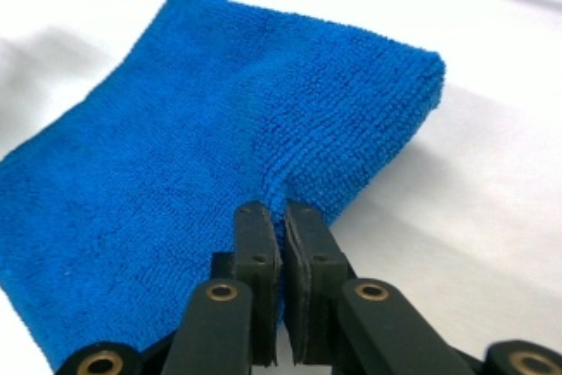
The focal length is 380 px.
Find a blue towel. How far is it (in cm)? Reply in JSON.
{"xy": [260, 104], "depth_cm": 12.4}
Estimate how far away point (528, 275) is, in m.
0.108
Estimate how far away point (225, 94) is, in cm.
15.5
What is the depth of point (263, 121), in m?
0.118
